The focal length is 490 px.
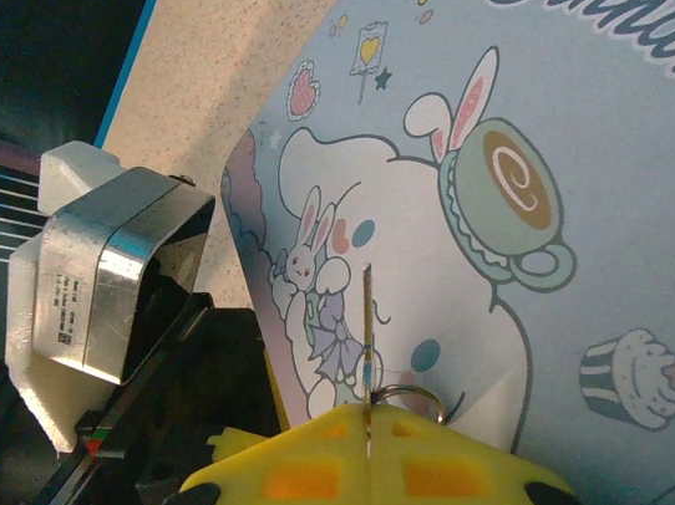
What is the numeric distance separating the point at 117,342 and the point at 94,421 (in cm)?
3.6

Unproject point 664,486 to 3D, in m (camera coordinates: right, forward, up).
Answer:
(0.045, 0.065, -0.032)

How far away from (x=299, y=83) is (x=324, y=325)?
0.078 meters

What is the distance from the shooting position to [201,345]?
0.527 ft

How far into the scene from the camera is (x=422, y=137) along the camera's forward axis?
111mm

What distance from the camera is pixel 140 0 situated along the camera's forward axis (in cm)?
60.4

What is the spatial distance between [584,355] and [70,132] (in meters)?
0.692

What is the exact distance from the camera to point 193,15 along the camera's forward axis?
1.471ft

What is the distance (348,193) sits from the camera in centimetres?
12.6

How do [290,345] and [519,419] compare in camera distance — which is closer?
[519,419]

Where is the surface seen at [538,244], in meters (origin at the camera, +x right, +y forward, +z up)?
(0.036, 0.086, 0.001)

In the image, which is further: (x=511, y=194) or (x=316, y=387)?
(x=316, y=387)

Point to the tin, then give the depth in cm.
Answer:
(585, 195), 8.1 cm

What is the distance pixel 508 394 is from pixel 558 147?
4.5cm

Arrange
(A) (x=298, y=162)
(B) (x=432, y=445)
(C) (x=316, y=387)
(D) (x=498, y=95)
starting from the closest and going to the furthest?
(B) (x=432, y=445)
(D) (x=498, y=95)
(C) (x=316, y=387)
(A) (x=298, y=162)

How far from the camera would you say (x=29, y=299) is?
0.390 feet

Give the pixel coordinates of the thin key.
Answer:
(368, 321)

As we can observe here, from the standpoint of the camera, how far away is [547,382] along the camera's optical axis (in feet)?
0.260

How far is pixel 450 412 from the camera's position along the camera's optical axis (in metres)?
0.092
